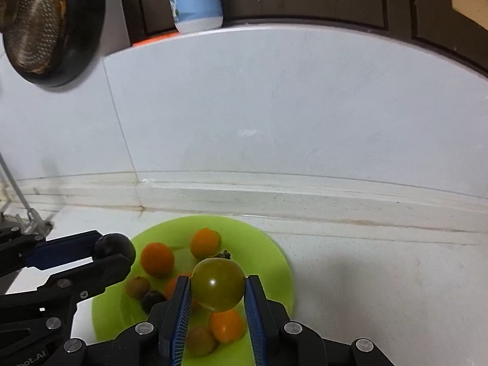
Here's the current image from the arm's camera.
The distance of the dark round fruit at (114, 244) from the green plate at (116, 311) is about 12 centimetres.
